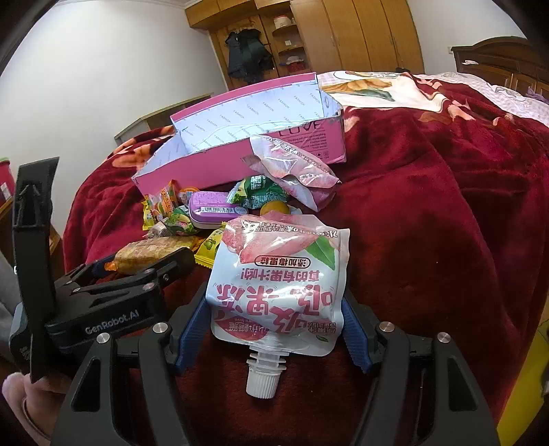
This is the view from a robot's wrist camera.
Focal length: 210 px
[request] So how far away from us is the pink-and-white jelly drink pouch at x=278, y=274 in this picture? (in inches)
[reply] 3.9 inches
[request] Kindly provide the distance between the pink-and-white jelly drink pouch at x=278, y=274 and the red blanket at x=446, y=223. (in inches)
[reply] 4.4 inches
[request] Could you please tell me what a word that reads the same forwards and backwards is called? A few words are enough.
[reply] A palindrome.
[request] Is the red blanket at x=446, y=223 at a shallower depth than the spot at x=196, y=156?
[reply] yes
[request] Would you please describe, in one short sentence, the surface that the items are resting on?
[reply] The items are resting on a dark red, plush-looking blanket.
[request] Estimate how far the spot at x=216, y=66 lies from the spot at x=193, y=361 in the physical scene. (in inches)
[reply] 151.4 inches
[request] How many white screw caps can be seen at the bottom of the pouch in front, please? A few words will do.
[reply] Just one cap.
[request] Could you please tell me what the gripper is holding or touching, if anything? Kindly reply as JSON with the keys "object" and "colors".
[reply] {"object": "pouch with a spout and cap", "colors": ["pink", "white"]}
